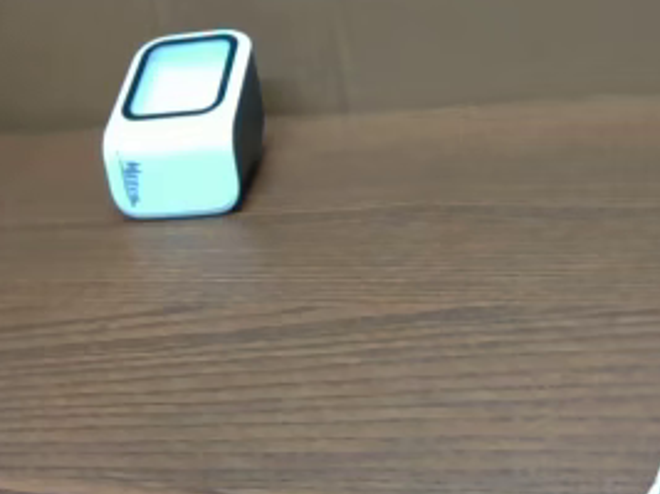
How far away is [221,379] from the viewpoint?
39.4cm

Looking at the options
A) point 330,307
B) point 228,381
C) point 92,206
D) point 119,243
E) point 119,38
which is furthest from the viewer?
point 119,38

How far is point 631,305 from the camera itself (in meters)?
0.388

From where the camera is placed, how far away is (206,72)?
55.0 centimetres

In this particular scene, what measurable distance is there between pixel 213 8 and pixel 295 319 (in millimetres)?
326

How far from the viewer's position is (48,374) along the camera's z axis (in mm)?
421

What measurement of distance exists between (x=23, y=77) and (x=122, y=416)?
1.476ft

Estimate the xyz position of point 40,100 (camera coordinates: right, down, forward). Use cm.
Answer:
(-26.5, -13.6, 73.3)

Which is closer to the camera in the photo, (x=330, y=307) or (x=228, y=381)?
(x=228, y=381)

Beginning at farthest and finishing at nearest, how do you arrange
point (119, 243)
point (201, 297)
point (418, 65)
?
point (418, 65), point (119, 243), point (201, 297)

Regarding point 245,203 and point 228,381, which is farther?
point 245,203

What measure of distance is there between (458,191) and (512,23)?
0.165m

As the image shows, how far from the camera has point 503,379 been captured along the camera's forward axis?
1.184 ft

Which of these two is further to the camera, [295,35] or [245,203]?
[295,35]

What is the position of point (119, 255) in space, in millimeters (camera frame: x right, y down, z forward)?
(-131, 4, 510)

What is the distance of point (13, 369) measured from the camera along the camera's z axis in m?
0.428

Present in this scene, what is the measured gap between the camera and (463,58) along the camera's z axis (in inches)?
24.15

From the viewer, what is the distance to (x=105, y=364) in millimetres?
419

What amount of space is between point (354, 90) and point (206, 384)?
332 mm

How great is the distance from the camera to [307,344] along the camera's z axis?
15.92 inches

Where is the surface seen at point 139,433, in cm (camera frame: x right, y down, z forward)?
(-8.5, 8.3, 37.2)

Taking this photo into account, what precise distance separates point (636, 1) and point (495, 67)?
0.113 metres

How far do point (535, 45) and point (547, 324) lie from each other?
28.6 cm
